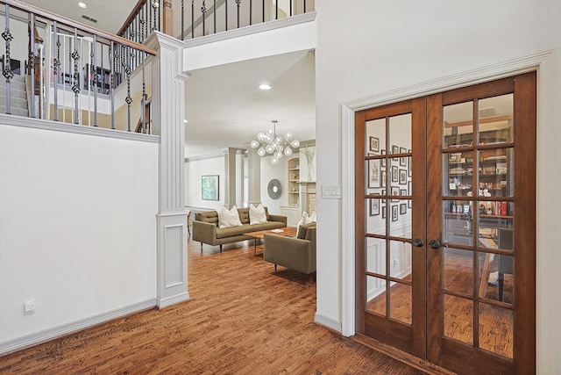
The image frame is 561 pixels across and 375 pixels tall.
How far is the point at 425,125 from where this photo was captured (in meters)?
2.03

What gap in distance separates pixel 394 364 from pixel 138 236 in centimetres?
262

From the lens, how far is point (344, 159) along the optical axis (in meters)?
2.39

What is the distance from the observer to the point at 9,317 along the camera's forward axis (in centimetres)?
219

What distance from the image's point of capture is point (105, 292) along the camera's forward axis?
267 cm

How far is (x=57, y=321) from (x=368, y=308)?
8.96ft

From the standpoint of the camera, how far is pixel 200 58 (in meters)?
3.05

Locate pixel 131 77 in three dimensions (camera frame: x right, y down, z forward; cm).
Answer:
(-244, -180, 450)

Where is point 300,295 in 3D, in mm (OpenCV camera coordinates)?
(242, 1325, 3363)

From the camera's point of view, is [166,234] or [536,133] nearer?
[536,133]

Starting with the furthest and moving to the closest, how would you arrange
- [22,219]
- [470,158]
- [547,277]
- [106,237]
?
1. [106,237]
2. [22,219]
3. [470,158]
4. [547,277]

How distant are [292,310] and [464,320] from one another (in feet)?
5.29

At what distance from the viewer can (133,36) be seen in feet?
15.6

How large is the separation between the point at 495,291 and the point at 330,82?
201 centimetres

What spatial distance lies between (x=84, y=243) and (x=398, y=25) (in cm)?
328

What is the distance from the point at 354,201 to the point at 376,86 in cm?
97

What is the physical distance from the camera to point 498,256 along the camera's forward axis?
68.6 inches

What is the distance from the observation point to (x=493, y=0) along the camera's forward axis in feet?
5.54

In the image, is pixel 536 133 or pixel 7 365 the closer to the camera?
pixel 536 133

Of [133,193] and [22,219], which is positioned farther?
[133,193]

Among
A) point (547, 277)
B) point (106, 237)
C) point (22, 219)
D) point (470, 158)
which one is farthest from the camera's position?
point (106, 237)

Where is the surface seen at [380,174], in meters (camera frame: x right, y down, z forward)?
(0.84, -0.11, 2.28)

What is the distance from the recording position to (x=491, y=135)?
1772 mm
